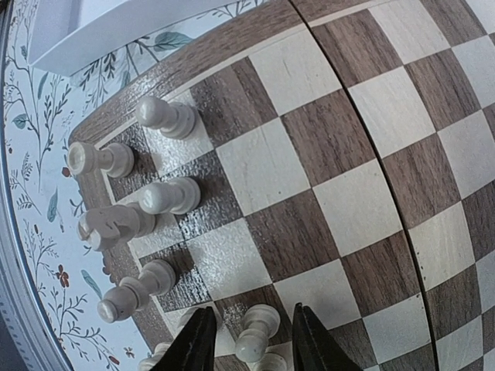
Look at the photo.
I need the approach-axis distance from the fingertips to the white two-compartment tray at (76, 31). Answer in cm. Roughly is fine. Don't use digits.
Eight centimetres
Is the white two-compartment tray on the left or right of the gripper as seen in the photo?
Left
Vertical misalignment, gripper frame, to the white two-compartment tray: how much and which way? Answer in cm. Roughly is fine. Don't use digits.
Up: twelve centimetres
